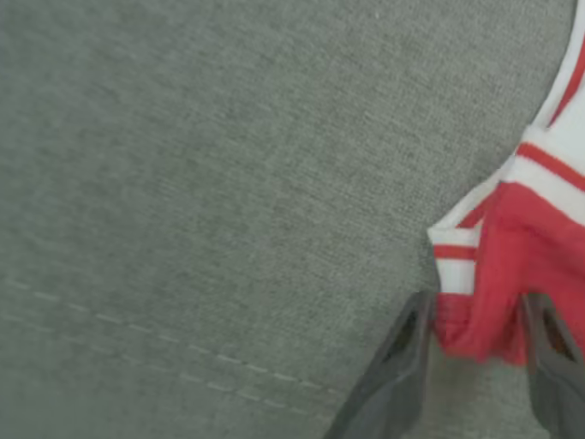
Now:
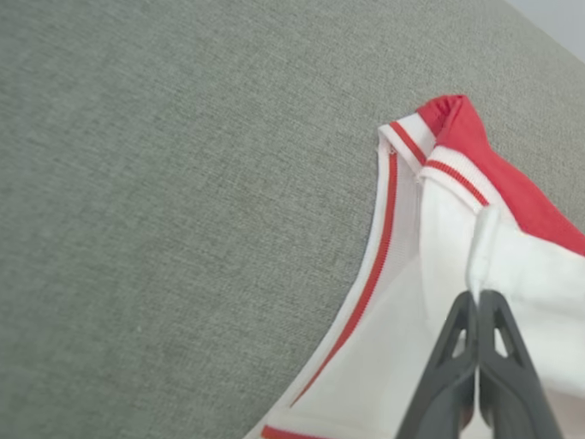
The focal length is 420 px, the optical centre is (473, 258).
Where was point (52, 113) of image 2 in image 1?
out of view
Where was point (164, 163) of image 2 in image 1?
out of view
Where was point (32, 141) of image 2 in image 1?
out of view
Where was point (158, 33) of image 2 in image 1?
out of view
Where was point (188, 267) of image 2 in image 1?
out of view
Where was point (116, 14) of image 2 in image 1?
out of view
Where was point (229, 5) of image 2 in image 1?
out of view
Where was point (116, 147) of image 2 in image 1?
out of view
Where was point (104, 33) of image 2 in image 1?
out of view
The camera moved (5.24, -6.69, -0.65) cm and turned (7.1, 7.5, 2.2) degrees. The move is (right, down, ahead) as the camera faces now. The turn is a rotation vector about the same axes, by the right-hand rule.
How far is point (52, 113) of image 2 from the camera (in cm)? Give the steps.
Match in image 1: out of view, so can't triangulate
Depth by eye: about 12.1 cm
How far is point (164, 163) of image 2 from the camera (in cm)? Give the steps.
Match in image 1: out of view, so can't triangulate
Depth by eye: about 13.2 cm
